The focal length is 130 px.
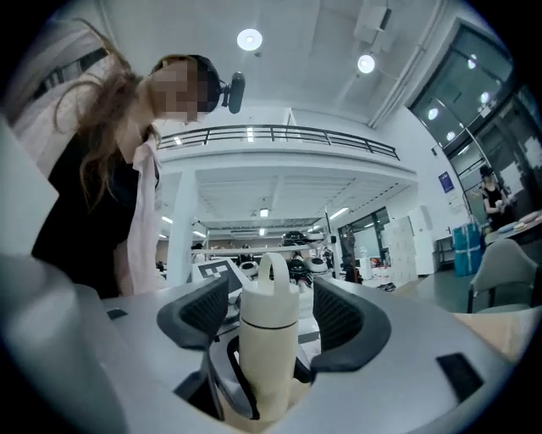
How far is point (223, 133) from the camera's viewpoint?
7.709 feet

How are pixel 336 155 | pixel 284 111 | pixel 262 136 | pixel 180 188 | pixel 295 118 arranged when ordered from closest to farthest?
pixel 180 188, pixel 336 155, pixel 262 136, pixel 295 118, pixel 284 111

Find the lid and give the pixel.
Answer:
(269, 292)

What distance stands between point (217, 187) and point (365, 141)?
407.6 centimetres

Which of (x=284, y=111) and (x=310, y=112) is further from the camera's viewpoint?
(x=284, y=111)

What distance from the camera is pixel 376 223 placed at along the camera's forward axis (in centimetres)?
415.3

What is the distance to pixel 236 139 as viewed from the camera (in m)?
2.408

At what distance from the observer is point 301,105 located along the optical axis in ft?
10.064

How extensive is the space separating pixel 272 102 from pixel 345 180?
3.007 meters

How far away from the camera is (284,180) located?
2488 mm

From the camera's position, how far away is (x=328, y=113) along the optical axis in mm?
3238

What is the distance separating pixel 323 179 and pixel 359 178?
80.8 centimetres

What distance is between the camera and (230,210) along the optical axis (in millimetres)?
3898

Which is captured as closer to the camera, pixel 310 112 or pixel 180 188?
pixel 180 188

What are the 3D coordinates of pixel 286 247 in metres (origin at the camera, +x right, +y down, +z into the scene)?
(0.241, 0.417, 1.646)

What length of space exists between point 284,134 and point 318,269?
2.767 m

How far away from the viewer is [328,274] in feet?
5.027

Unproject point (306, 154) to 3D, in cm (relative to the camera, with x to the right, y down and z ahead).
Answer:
(66.6, -107.2, 208.0)
